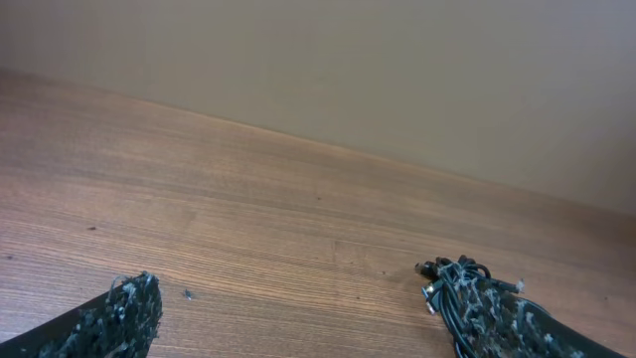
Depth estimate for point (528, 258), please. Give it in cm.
about 47.0 centimetres

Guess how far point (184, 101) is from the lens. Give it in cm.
about 59.1 centimetres

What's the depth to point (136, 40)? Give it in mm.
about 538 millimetres

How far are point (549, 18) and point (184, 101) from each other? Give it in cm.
about 64.6 centimetres

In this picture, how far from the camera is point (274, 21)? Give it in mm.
about 528 millimetres

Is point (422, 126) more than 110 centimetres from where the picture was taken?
no

